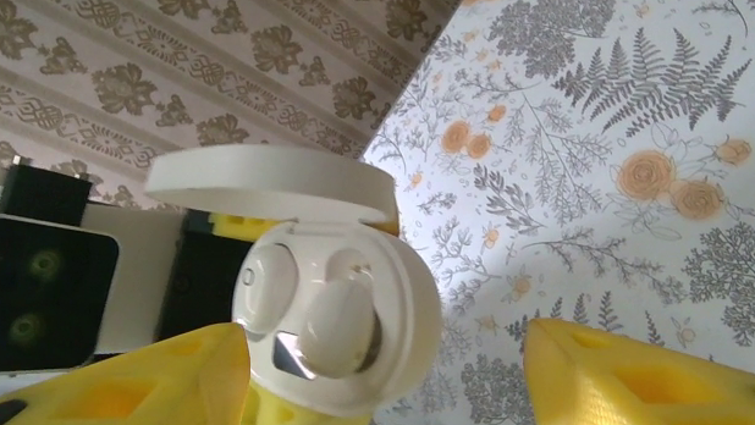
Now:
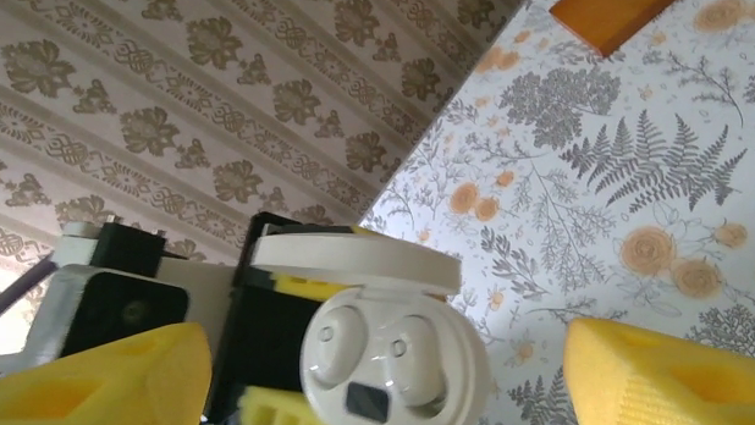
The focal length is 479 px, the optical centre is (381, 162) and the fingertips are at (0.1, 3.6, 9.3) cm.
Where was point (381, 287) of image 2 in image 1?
[315, 220]
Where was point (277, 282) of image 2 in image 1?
[216, 225]
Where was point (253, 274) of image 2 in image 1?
[192, 217]
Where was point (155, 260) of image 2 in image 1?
[79, 208]
